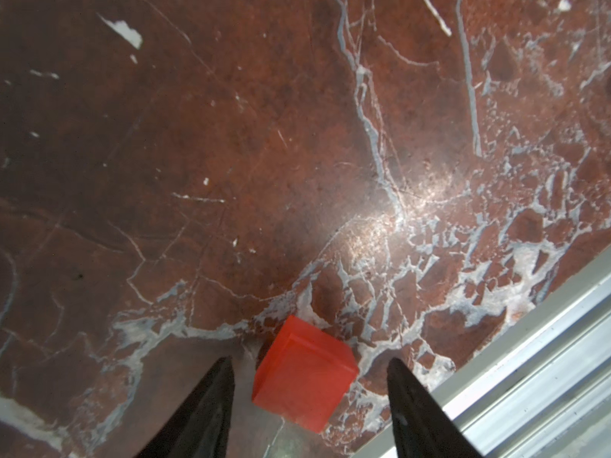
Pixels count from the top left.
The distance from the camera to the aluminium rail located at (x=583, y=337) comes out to five inches.
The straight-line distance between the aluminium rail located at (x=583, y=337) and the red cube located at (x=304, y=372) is five inches.
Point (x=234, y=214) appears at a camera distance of four inches.
